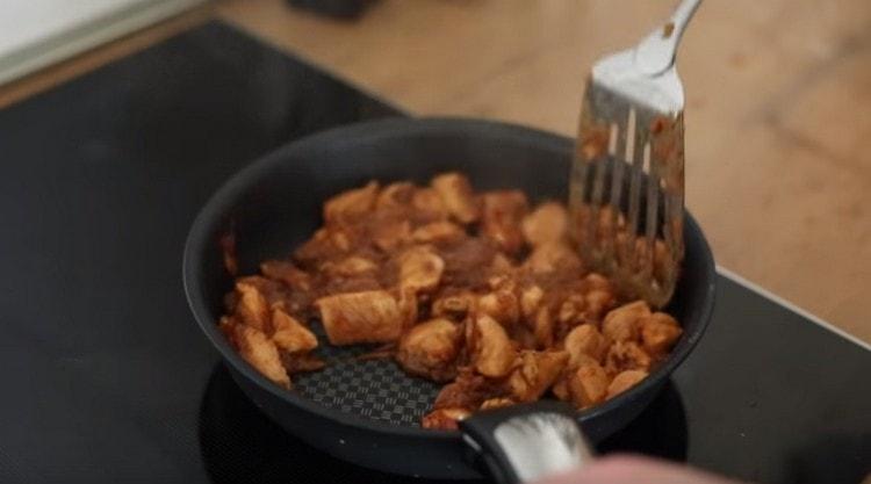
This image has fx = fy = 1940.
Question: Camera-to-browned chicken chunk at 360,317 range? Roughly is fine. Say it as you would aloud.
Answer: Thirty-six inches

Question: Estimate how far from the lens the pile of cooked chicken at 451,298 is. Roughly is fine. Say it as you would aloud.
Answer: Thirty-seven inches

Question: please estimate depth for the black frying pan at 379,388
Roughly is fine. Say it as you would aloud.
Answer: Thirty-six inches

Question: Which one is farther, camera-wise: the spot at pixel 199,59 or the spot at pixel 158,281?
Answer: The spot at pixel 199,59

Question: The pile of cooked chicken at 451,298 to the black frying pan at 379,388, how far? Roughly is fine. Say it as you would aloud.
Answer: Two inches

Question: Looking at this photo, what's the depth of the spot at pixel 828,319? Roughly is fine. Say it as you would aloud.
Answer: Thirty-nine inches

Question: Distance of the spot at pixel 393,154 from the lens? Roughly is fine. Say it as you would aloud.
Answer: Forty inches

